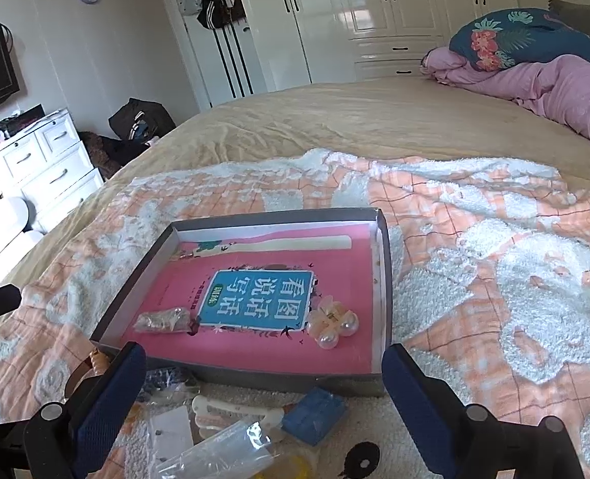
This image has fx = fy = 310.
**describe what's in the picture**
A gripper's dark jaws reach over a bed with a peach and white patterned cover, where a grey-rimmed tray with a pink base holds a few small items and more clutter lies in front of it.

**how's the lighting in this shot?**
Soft, fairly even indoor light with no harsh shadows.

**What's the z-distance of the point at <315, 411> from the camera? Measure in millimetres. Roughly is fine.**
about 203mm

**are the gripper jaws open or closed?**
open

**Estimate the camera's range to the point at <215, 411>. Measure in millimetres. Roughly is fine.**
about 212mm

